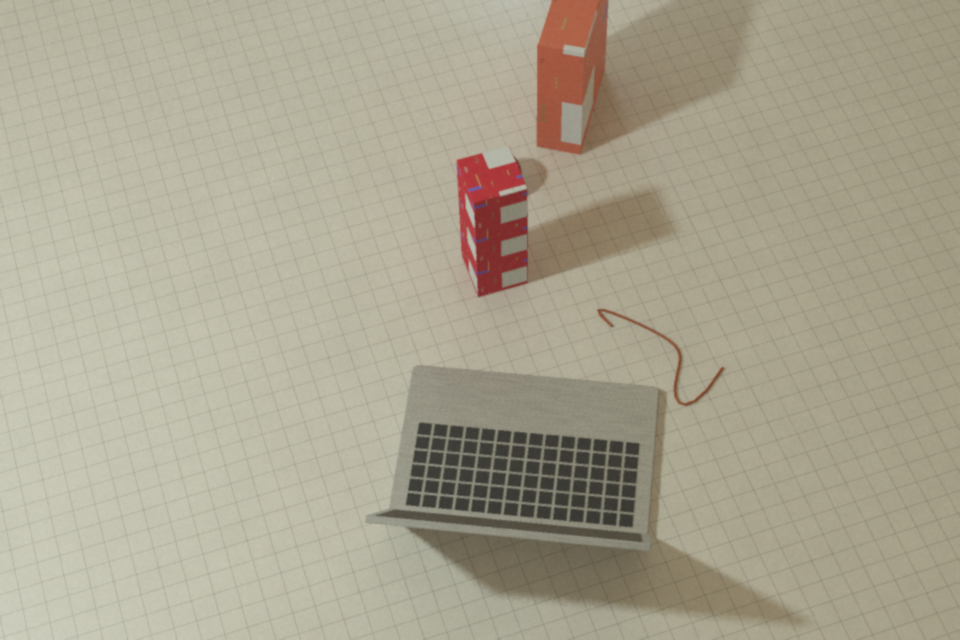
Where along the depth axis is the laptop at x=526, y=458, counting from the camera?
[1] 7.6 meters
[2] 2.1 meters
[3] 4.0 meters
[4] 1.1 meters
[2] 2.1 meters
What is the Euclidean distance between pixel x=707, y=209 and pixel x=836, y=506?
[1] 0.2 meters
[2] 0.1 meters
[3] 0.4 meters
[4] 0.3 meters
[3] 0.4 meters
Checking: how far is pixel x=568, y=427 from my camera right now?
[1] 1.0 meters
[2] 9.0 meters
[3] 4.3 meters
[4] 2.1 meters
[4] 2.1 meters
Distance of the box at x=569, y=71 from the lens?
[1] 4.8 meters
[2] 2.2 meters
[2] 2.2 meters
